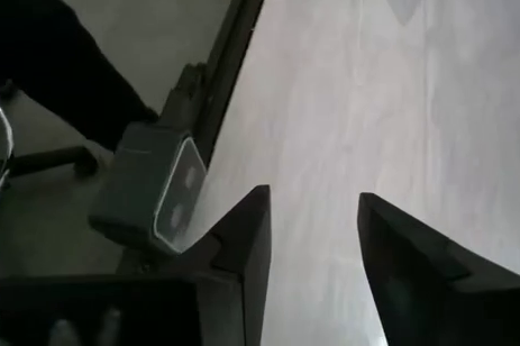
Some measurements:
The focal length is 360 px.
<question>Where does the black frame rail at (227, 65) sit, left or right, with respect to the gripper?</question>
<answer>left</answer>
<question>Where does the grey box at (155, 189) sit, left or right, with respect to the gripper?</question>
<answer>left</answer>
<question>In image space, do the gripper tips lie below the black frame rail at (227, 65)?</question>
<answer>yes</answer>
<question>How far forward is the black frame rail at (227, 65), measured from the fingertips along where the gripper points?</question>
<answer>around 13.0 centimeters</answer>
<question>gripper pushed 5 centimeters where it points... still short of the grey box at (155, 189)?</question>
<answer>no</answer>
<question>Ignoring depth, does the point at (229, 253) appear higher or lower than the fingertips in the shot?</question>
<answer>lower</answer>
